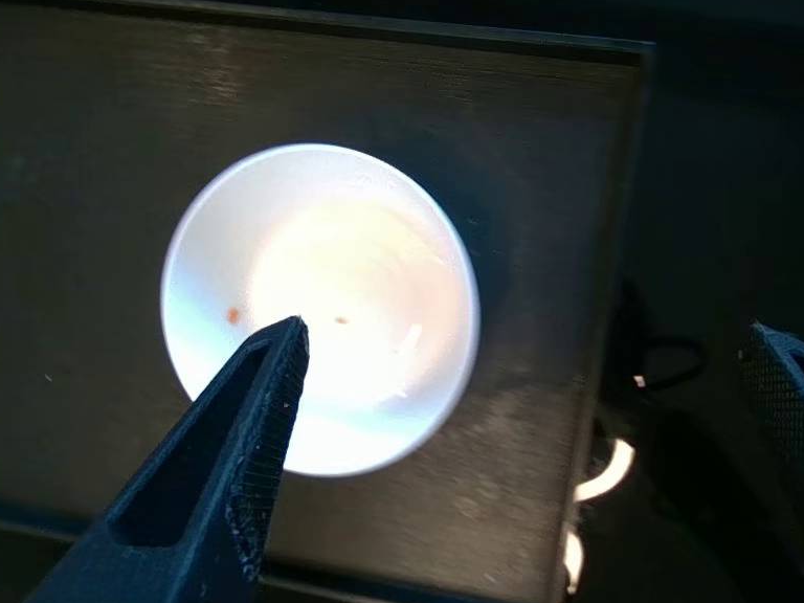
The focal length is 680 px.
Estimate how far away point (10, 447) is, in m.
0.34
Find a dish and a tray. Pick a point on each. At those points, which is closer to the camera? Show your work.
Dish: at (320, 302), depth ~ 29.3 cm
Tray: at (10, 199), depth ~ 32.3 cm
Comparison: 29.3 < 32.3
Closer: dish
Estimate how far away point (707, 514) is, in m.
0.29
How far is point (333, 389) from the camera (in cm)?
29.8
